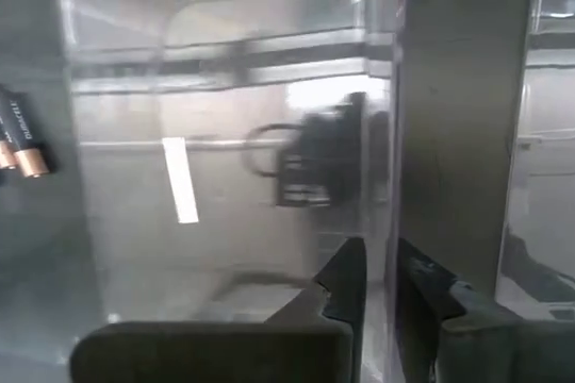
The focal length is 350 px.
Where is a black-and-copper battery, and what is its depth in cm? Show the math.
Location: (23, 143)
Opposite edges: (0, 89), (38, 176)
Span in the image = √((38 - 0)² + (176 - 89)²) = 95 px
Physical span ≈ 4.6 cm
Distance = focal length × physical span / span in the image = 350 × 4.6 / 95 = 16.9 cm
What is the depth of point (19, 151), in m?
0.17
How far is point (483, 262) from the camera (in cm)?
17.6
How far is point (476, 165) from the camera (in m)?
0.17
